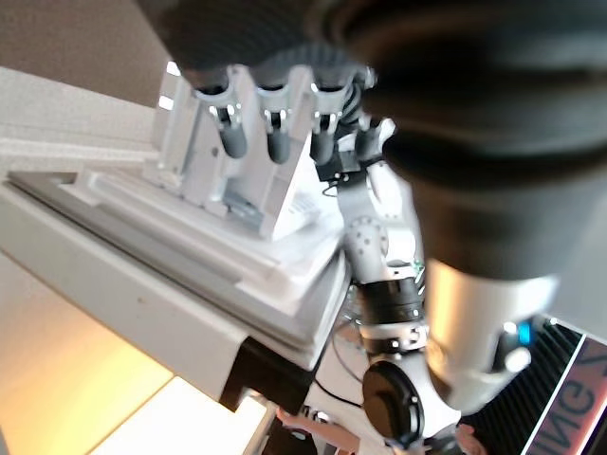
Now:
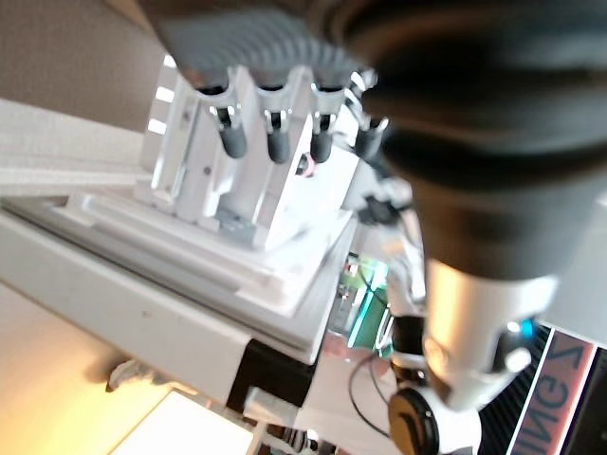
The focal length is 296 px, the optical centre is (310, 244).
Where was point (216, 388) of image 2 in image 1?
[209, 385]
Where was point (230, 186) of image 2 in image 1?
[239, 169]
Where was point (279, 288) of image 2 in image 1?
[282, 282]
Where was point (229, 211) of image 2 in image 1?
[238, 196]
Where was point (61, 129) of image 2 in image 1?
[88, 104]
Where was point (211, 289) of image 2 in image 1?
[210, 279]
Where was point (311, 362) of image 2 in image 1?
[311, 367]
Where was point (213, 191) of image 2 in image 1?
[220, 174]
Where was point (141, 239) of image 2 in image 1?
[144, 222]
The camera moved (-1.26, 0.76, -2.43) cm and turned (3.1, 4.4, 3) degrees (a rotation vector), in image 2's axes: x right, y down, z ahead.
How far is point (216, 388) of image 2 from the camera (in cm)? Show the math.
Same point in image 1: (209, 385)
Lens distortion: small
With the camera's turn undone = (209, 385) rotated by (-3.1, -4.4, -3) degrees = (188, 416)
Shift in x = 188 − 216 = -28 px
Pixels from centre = 188 − 310 = -122 px
Depth = (focal length × move right − pixels from centre × move ahead) ÷ shift = (296 × (-1.26) − (-122) × (-2.43)) ÷ (-28) = (-372.96 − 296.46) ÷ (-28) = -669.42 ÷ (-28) = 23.9 cm
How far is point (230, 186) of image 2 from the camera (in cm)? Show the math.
Same point in image 1: (239, 169)
Lens distortion: small
With the camera's turn undone = (239, 169) rotated by (-3.1, -4.4, -3) degrees = (212, 189)
Shift in x = 212 − 230 = -18 px
Pixels from centre = 212 − 310 = -98 px
Depth = (focal length × move right − pixels from centre × move ahead) ÷ shift = (296 × (-1.26) − (-98) × (-2.43)) ÷ (-18) = (-372.96 − 238.14) ÷ (-18) = -611.1 ÷ (-18) = 34.0 cm
